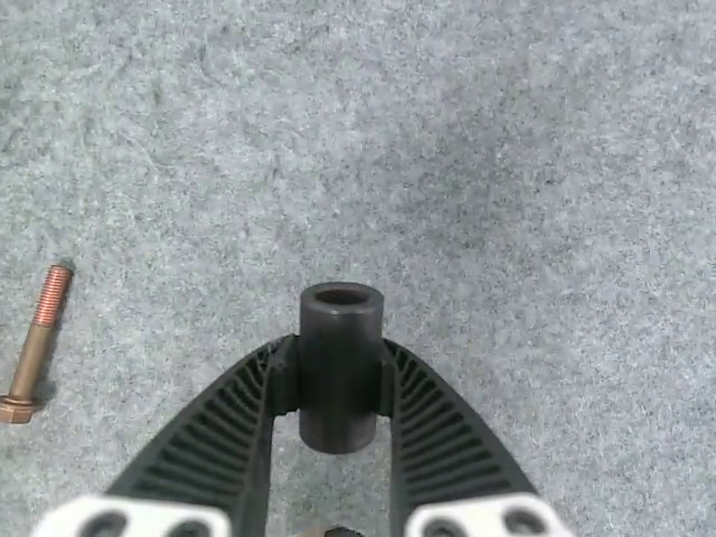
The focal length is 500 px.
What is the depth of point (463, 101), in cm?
27.0
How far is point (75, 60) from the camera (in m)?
0.257
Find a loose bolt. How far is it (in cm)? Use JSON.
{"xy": [37, 347], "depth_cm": 24.1}
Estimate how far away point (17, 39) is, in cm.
25.6
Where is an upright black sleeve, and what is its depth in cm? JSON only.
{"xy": [340, 364], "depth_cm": 12.1}
